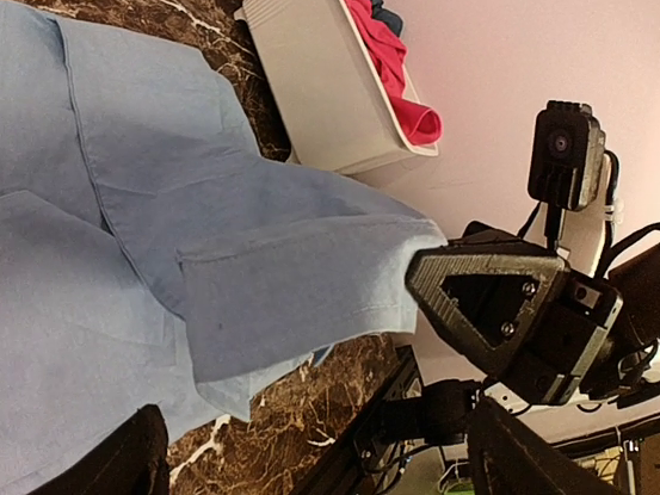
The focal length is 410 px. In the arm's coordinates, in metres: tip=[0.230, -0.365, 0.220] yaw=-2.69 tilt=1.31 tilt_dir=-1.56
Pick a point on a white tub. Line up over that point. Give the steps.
White tub: at (337, 113)
Spot straight below the gripper: (31, 417)
Offset right in the image ≈ 0.204 m
Offset up in the image ≈ 0.386 m
Image right, in the arm's axes = (cos(yaw), sin(yaw)) = (cos(-2.69), sin(-2.69)) = (-0.900, -0.436)
Image up, in the arm's axes = (-sin(yaw), cos(yaw)) = (0.436, -0.900)
Move = offset right × image right + offset up × image up = 0.204 × (-0.900, -0.436) + 0.386 × (0.436, -0.900) = (-0.015, -0.436) m
Goal = tip + move = (0.230, -0.365) + (-0.015, -0.436) = (0.215, -0.801) m
Length of the move = √((-0.015)² + (-0.436)²) = 0.436 m
Lined up already (within 0.02 m)? 0.436 ≥ 0.02, so no
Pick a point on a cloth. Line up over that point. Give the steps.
Cloth: at (82, 128)
Spot straight below the gripper: (31, 417)
Offset right in the image ≈ -0.032 m, ignoring height (the point only appears right of the landing spot because of the viewpoint)
Offset up in the image ≈ 0.210 m
Image right, in the arm's axes = (cos(yaw), sin(yaw)) = (cos(-2.69), sin(-2.69)) = (-0.900, -0.436)
Image up, in the arm's axes = (-sin(yaw), cos(yaw)) = (0.436, -0.900)
Move = offset right × image right + offset up × image up = -0.032 × (-0.900, -0.436) + 0.210 × (0.436, -0.900) = (0.120, -0.175) m
Goal = tip + move = (0.230, -0.365) + (0.120, -0.175) = (0.350, -0.540) m
Length of the move = √(0.120² + (-0.175)²) = 0.212 m
Lined up already (within 0.02 m)? 0.212 ≥ 0.02, so no
